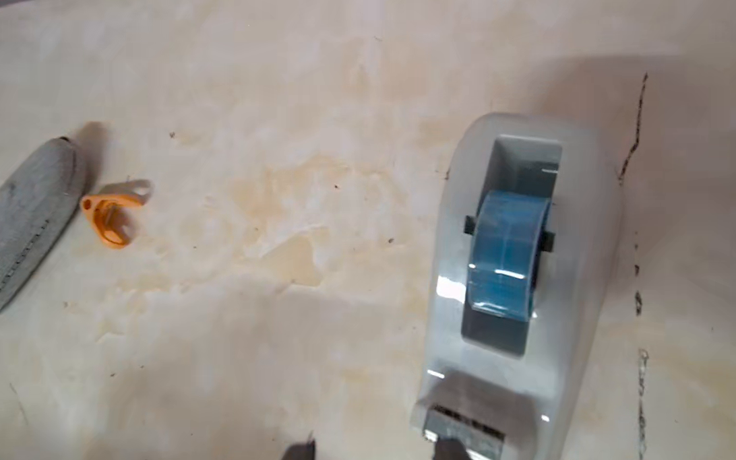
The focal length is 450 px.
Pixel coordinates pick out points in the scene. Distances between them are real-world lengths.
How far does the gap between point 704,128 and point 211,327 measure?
0.26 metres

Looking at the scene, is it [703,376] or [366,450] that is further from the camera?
[366,450]

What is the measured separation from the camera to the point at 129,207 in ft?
1.06

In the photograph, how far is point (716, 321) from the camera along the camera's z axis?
0.16 meters

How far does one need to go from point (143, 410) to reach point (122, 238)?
0.11 metres

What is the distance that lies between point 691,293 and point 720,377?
28 millimetres

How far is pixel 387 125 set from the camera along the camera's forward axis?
0.24 m

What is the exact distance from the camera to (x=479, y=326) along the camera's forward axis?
0.16m

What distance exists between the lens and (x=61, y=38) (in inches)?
17.61

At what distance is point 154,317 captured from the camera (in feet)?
0.94

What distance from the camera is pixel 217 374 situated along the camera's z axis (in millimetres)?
254

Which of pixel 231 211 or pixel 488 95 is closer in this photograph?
pixel 488 95

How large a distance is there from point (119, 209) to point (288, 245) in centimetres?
15.8

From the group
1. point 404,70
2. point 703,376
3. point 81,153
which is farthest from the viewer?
point 81,153

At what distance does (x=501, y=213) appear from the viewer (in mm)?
147

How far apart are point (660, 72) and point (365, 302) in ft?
0.53

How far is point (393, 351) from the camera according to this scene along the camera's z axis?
0.699 feet

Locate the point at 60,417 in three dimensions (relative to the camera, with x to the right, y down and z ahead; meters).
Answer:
(-0.206, 0.118, 0.302)

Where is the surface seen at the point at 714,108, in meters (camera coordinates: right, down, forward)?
(0.136, -0.045, 0.179)

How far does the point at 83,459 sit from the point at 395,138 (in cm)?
26.7

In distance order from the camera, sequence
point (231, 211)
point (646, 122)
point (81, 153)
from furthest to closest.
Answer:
point (81, 153), point (231, 211), point (646, 122)

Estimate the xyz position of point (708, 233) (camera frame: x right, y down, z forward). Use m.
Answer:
(0.126, 0.001, 0.170)

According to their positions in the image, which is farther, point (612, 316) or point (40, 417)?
point (40, 417)
